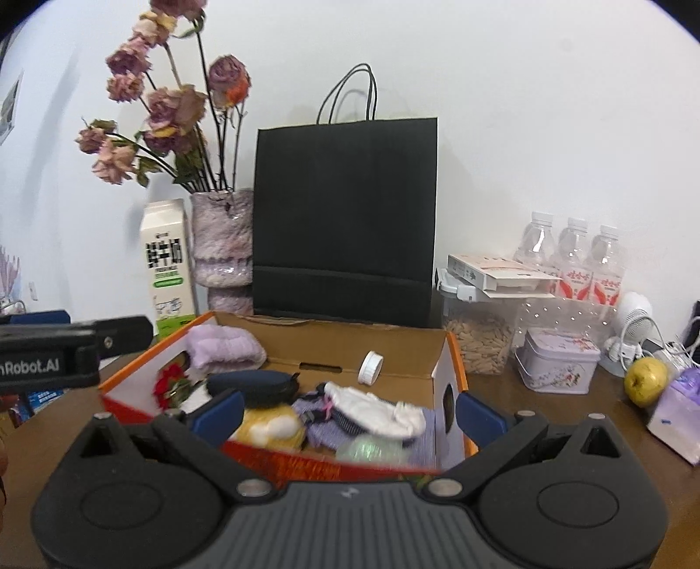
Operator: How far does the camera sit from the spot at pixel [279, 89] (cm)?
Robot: about 45.0cm
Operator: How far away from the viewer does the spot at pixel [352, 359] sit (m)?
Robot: about 0.417m
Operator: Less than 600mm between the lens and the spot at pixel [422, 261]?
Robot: yes
